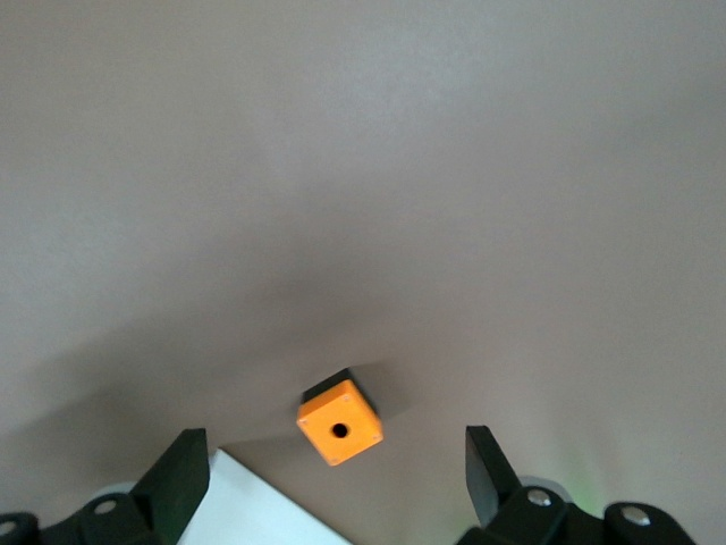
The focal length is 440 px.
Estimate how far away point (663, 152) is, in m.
0.500
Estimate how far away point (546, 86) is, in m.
0.476
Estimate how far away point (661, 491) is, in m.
0.642
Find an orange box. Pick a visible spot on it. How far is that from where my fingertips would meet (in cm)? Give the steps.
Where the fingertips would meet: at (336, 434), depth ≈ 16.4 cm
Orange box: at (338, 420), depth ≈ 51.4 cm
Ahead = object depth - fingertip depth = 51.4 - 16.4 = 35.0 cm
Right of the fingertips ≈ -2.1 cm
Down from the fingertips ≈ 11.2 cm
Distance = √(ahead² + right² + down²) = √(35.0² + (-2.1)² + 11.2²) = 36.8 cm
